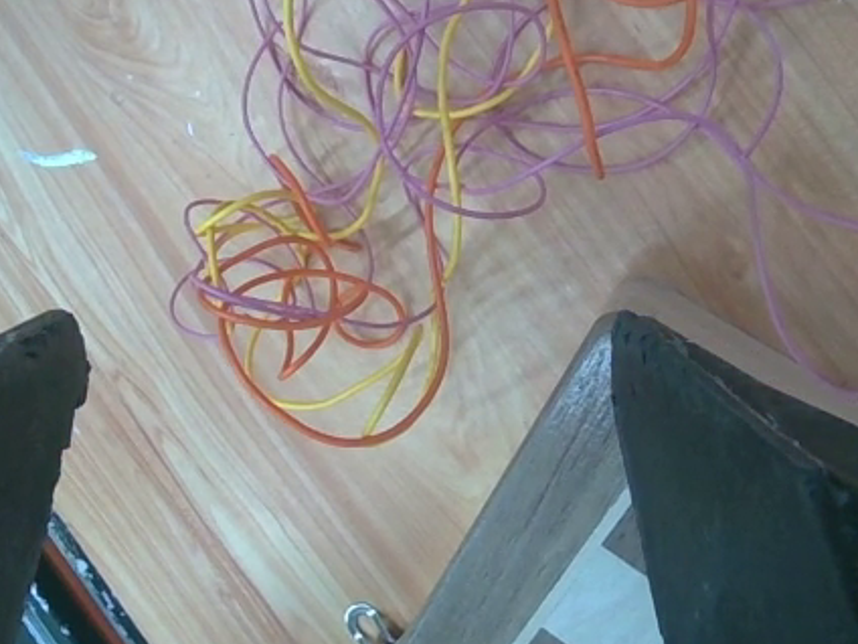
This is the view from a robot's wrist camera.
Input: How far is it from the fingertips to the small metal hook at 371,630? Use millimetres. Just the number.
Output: 163
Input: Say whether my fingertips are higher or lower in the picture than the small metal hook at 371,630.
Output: higher
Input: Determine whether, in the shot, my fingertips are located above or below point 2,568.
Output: above
